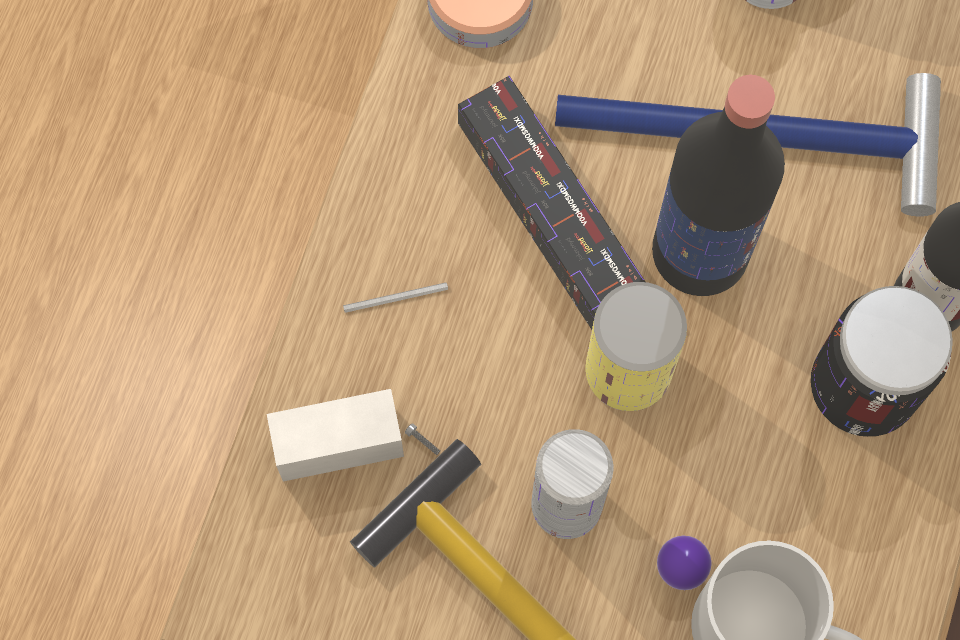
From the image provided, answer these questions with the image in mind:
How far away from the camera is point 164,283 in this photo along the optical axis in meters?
2.376

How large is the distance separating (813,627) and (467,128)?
1.522 ft

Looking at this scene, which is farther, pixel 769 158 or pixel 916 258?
pixel 916 258

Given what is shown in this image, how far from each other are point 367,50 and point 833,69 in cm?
94.9

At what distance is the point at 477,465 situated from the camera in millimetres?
1508

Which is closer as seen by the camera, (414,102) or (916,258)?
(916,258)

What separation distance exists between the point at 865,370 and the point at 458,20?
432 millimetres

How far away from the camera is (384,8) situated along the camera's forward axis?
2.478 meters

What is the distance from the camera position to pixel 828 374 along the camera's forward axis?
57.89 inches

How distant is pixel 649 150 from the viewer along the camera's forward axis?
1.599 meters

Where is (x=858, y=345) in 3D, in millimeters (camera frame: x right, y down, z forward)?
(265, 18, 1419)

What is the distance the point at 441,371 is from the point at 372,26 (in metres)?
1.012

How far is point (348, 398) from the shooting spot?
58.47 inches

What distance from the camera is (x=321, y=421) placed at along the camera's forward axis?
148.0cm

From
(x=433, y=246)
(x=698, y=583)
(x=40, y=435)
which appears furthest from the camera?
(x=40, y=435)

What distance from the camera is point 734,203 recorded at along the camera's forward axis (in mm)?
1378

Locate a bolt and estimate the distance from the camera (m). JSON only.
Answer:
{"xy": [422, 439], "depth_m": 1.524}

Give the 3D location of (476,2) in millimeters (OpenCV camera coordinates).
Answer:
(-3, -250, 1598)

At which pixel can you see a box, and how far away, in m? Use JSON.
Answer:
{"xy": [546, 195], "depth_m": 1.544}
